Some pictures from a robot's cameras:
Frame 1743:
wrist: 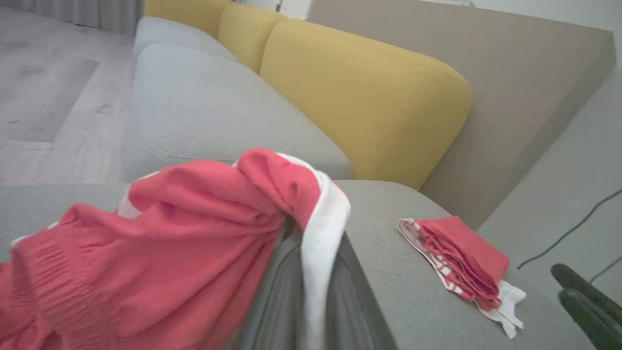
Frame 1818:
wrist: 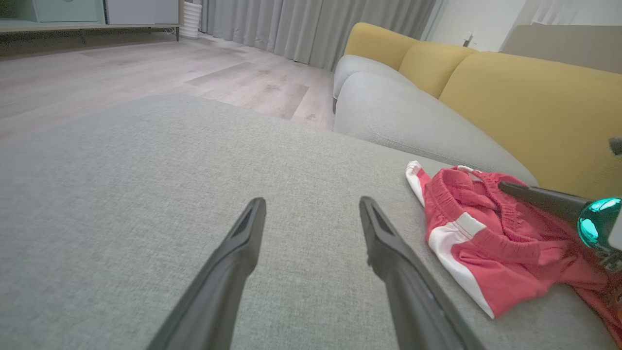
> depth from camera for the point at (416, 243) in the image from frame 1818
8.7 in
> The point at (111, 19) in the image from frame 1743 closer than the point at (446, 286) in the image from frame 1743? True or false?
False
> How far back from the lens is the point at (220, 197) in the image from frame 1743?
3.6 in
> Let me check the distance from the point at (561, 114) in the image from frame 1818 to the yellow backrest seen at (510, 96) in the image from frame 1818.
10.4 in
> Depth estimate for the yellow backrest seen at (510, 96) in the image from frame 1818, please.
36.6 in
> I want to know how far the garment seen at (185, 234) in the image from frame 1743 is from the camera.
3.8 in
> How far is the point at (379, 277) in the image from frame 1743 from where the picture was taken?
11.4 in
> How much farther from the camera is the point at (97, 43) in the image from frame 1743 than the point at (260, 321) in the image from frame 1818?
69.4 in
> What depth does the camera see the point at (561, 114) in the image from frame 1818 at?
27.7 in
